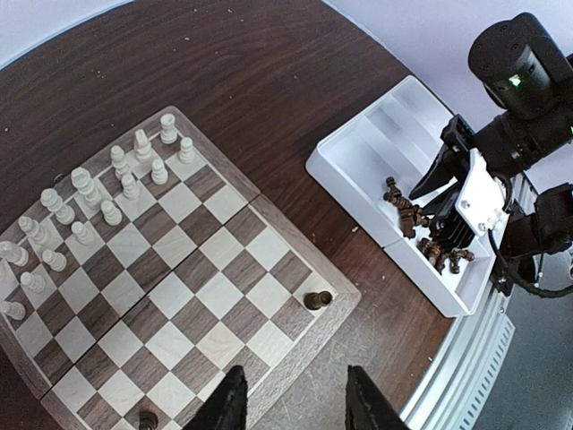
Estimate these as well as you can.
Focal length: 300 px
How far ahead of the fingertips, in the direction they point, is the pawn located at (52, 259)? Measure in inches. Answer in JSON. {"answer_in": 3.8}
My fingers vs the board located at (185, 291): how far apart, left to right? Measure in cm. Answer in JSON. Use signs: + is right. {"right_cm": -9.4}
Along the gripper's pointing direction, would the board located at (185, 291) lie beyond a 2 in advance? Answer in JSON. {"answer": true}
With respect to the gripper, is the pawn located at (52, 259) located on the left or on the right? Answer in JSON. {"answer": "left"}
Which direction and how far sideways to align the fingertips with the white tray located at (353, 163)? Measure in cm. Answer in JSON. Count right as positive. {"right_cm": 6.9}
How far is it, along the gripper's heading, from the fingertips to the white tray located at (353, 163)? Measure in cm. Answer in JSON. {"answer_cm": 30.4}
